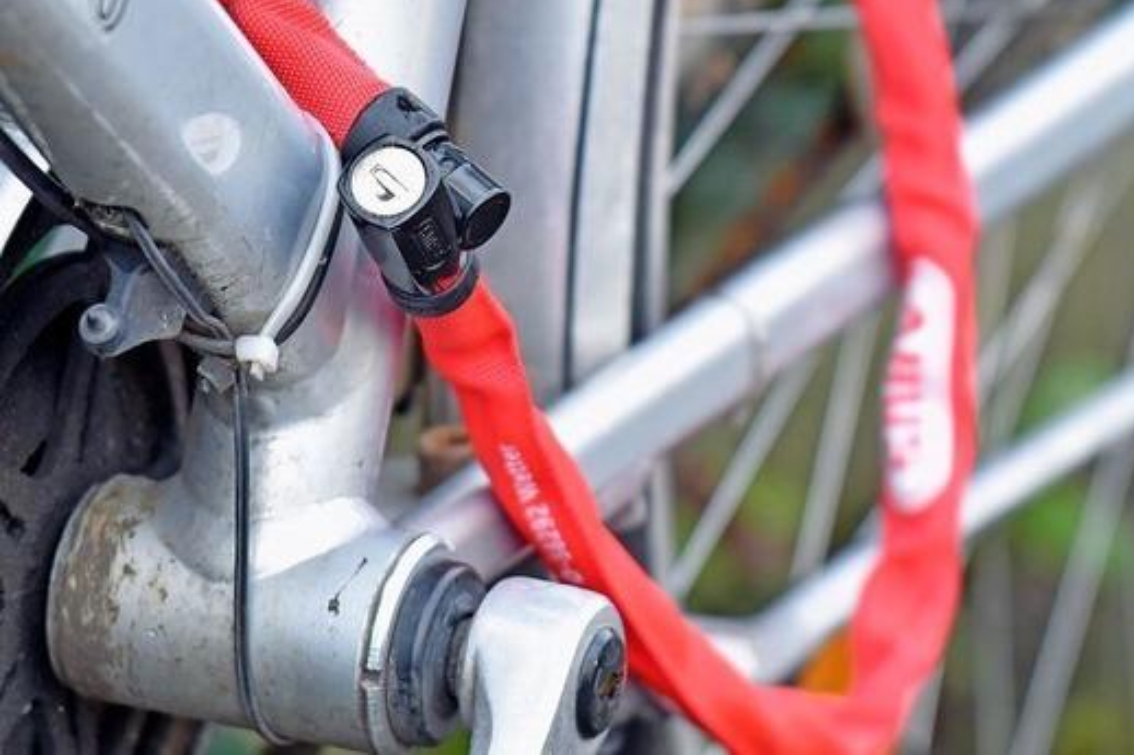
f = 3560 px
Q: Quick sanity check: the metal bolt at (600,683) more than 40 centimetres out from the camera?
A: yep
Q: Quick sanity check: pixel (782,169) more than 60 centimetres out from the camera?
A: yep
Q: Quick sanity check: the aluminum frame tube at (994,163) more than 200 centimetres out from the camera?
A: nope
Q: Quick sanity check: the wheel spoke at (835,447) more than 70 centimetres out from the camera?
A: yep
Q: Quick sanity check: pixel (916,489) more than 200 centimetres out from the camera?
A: nope
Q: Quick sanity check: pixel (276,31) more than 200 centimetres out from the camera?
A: nope
